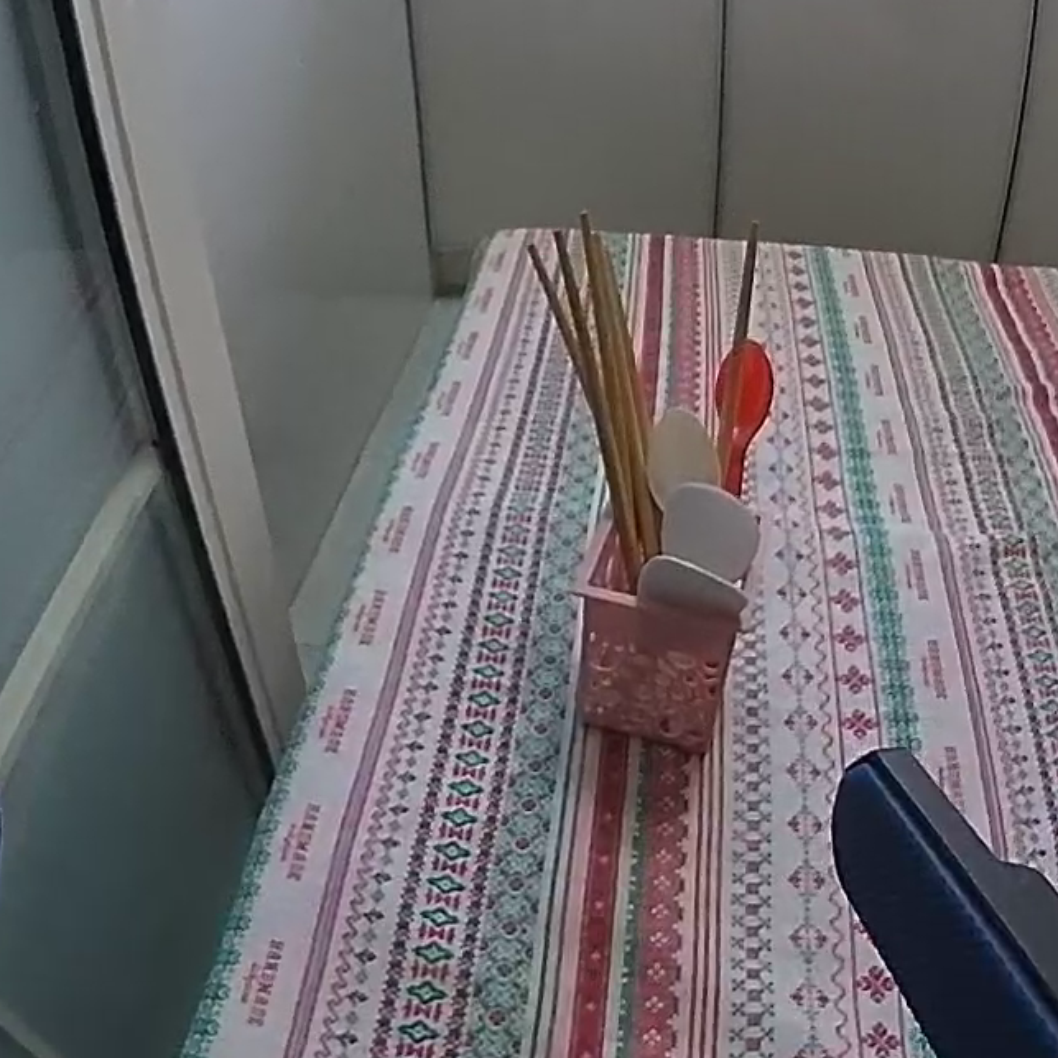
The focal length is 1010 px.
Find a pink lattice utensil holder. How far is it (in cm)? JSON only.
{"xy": [649, 663], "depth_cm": 44.6}
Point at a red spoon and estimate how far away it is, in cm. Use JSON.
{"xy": [749, 374], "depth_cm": 44.0}
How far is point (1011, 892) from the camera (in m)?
0.078
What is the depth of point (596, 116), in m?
1.253
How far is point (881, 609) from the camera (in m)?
0.530
